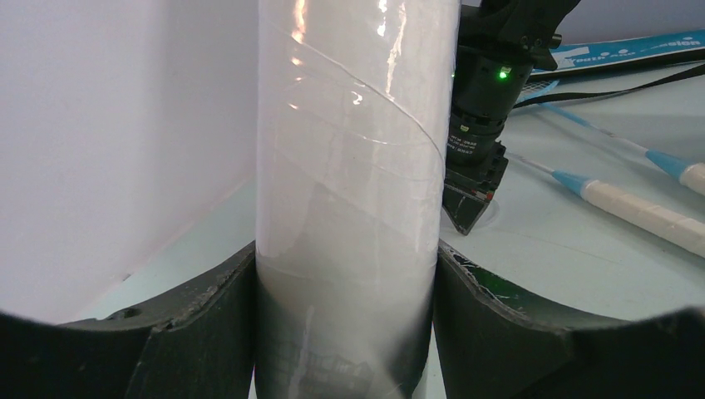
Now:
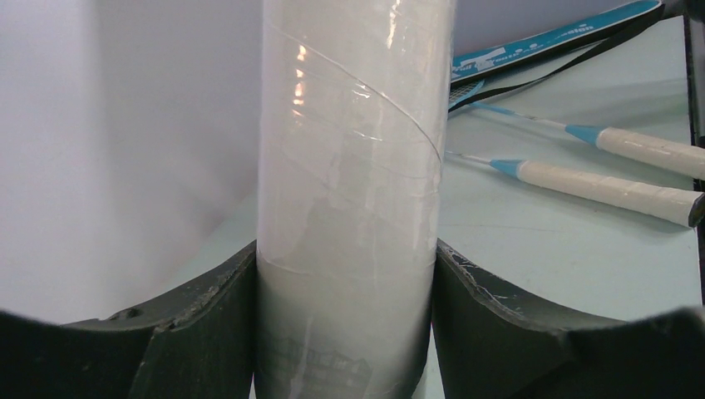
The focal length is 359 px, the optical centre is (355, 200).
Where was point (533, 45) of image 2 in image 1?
[623, 51]
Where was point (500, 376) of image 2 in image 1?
on the gripper
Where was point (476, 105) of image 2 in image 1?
[547, 107]
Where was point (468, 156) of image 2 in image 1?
[529, 161]
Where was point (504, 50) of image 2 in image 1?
[588, 50]
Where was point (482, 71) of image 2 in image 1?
[560, 69]
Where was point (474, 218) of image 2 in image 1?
[525, 228]
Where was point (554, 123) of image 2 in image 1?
[632, 144]
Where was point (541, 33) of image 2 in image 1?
[635, 38]
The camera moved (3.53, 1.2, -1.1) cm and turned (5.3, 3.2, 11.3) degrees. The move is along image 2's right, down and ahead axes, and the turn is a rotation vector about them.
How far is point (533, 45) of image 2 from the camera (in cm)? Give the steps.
Match in image 1: (623, 51)
Lens distortion: small
Without the rotation = (623, 51) rotated by (-5.3, -3.2, -11.3) degrees = (556, 49)
Parallax in x = 556 - 533 = 23 px
Pixels from centre = 556 - 355 = 201 px
Depth = (focal length × move right - pixels from centre × move ahead) / parallax = (359 × 3.53 - 201 × (-1.1)) / 23 = (1267.27 - (-221.1)) / 23 = 1488.37 / 23 = 64.7 cm
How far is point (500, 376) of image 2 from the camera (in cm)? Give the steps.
Match in image 1: it moves with the camera, so can't triangulate
Depth ≈ 7.1 cm
